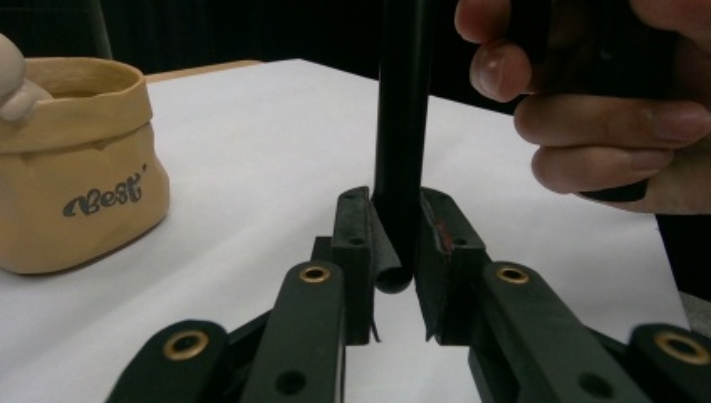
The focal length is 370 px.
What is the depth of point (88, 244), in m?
0.163
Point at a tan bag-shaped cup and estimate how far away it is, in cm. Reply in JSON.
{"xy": [74, 168], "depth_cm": 14.7}
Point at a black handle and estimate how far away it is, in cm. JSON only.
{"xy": [403, 126], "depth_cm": 7.6}
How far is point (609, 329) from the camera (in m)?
0.178
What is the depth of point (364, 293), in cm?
7.3
